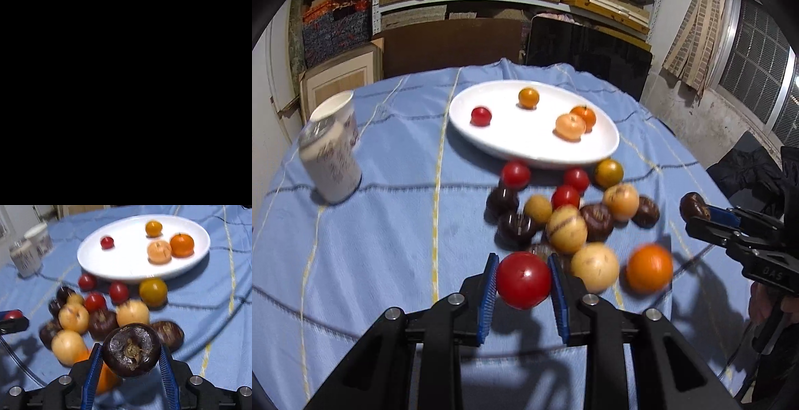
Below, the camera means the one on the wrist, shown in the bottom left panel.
What's the camera depth reading for pixel column 60, row 273? 34.6 centimetres.
Report the point-to-point distance between pixel column 1, row 368 and the dark brown fruit seen at column 132, row 354. Somewhere around 24.0 centimetres.
Say the depth of the dark brown fruit seen at column 132, row 354. Maybe 10.9 centimetres.
How much distance separates the camera from pixel column 27, row 218? About 120.9 centimetres from the camera.
how far apart pixel column 16, row 216 and pixel column 27, row 218 11.6 centimetres or so.
What depth does the camera see pixel column 16, row 216 at? Roughly 110.9 centimetres from the viewpoint.
the depth at pixel column 250, row 303? Roughly 19.4 centimetres from the viewpoint.
